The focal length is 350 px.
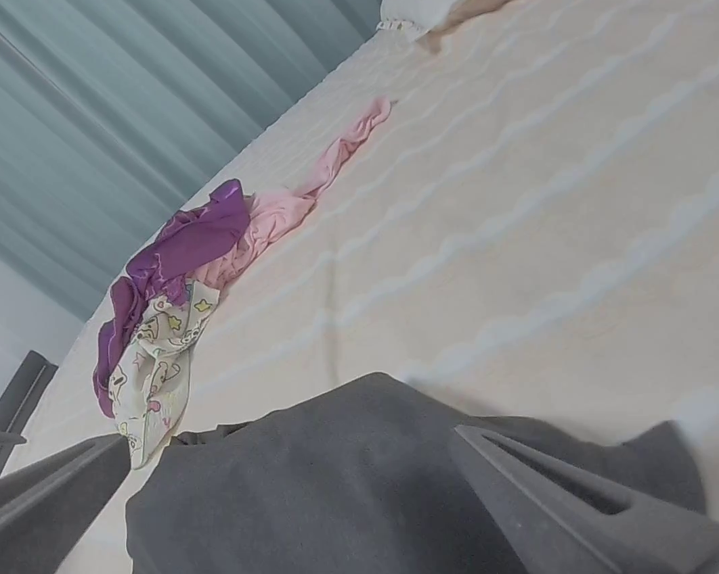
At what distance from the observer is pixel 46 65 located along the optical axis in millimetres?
1056

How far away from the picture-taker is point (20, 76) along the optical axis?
1045 mm

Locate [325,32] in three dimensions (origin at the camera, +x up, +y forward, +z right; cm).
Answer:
(104.1, 123.0, -9.6)

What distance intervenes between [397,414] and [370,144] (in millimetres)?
367

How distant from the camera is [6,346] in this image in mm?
1713

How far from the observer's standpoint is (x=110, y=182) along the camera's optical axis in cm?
153.8

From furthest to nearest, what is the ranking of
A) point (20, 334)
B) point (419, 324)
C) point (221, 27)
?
point (20, 334), point (221, 27), point (419, 324)

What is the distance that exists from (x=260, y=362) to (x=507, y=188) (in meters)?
0.238

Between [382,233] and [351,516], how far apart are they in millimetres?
219

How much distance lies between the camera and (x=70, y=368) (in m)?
0.868

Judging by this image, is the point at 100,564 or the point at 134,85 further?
the point at 134,85

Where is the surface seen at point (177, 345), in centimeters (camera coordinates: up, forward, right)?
(-7.4, 38.6, -21.8)

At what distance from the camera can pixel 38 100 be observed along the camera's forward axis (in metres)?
1.154

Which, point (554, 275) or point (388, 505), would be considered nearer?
point (388, 505)

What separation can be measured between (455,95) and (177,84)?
1.457 metres

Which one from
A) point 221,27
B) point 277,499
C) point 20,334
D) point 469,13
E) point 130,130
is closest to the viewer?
point 277,499

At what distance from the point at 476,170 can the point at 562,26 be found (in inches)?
9.21

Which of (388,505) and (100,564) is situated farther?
(100,564)

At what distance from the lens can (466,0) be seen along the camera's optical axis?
44.8cm

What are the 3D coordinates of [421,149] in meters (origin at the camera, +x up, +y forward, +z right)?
(0.136, 0.343, 0.066)

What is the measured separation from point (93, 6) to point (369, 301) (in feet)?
5.894

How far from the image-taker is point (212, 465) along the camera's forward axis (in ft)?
0.631

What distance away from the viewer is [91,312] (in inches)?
86.22
